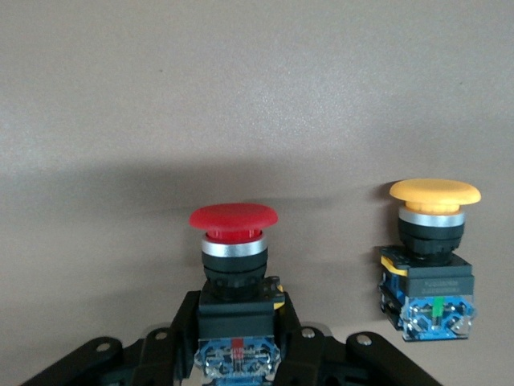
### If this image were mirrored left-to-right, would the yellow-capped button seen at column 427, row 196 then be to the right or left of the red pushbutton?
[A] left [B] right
[A]

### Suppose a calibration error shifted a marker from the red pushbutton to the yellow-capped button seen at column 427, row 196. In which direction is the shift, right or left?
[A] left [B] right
[B]

